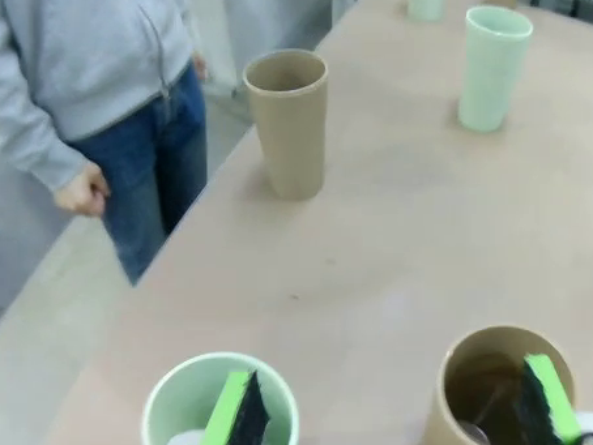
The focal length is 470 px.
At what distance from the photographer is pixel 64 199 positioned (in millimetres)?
703

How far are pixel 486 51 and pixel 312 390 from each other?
17.64 inches

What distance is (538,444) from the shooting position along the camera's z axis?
99mm

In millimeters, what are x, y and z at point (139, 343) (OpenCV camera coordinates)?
(-163, 122, 458)

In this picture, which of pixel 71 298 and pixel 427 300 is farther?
pixel 71 298

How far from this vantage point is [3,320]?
1.552 meters

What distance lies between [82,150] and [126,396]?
46.4 centimetres

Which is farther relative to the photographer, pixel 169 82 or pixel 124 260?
pixel 124 260

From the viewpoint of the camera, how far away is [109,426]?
39.8cm

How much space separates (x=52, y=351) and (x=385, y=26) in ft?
4.707

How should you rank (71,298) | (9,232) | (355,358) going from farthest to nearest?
(9,232) → (71,298) → (355,358)

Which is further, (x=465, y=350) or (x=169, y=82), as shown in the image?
(x=169, y=82)

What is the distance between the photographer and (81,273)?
167.0cm

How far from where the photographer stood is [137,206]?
34.80 inches

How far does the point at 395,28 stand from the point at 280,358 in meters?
0.696

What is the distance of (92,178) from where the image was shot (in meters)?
0.716

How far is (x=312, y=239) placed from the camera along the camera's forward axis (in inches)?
20.86

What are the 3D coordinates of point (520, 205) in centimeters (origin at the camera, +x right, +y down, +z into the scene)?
(27.5, -2.2, 53.9)

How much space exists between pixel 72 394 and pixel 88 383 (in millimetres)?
21

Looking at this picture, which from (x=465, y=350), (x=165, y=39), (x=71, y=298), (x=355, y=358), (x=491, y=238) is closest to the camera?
(x=465, y=350)

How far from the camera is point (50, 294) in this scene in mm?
1616

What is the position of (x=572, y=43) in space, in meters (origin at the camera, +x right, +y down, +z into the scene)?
(0.565, -0.381, 0.819)

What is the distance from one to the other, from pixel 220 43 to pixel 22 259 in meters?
1.378
